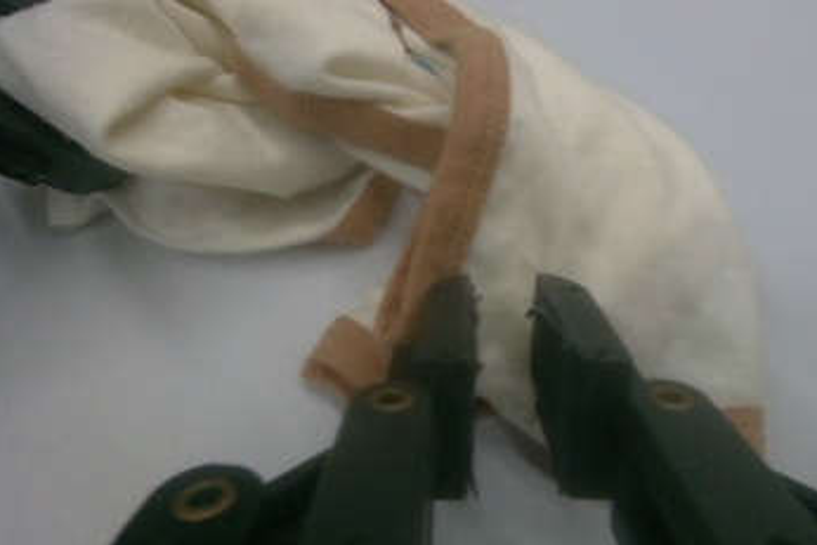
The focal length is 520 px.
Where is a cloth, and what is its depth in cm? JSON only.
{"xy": [279, 107], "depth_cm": 11.5}
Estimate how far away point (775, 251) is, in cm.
15.0
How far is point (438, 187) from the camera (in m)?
0.096
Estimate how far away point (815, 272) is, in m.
0.146
